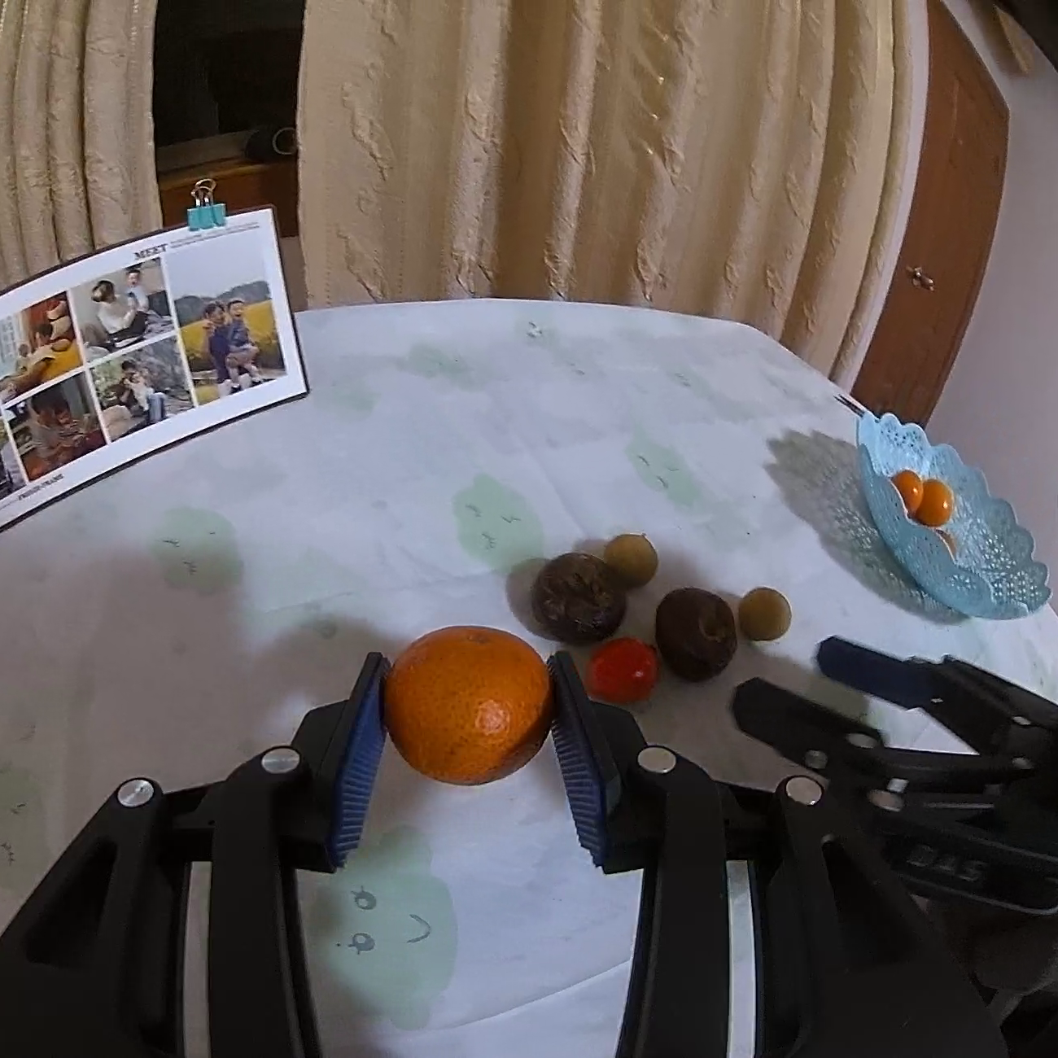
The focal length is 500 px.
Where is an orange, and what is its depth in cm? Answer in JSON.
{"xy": [466, 696], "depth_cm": 9.5}
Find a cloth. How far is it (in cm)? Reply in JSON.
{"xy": [462, 442], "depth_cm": 30.3}
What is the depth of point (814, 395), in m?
0.438
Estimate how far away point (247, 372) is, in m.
0.304
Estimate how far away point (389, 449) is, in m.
0.294
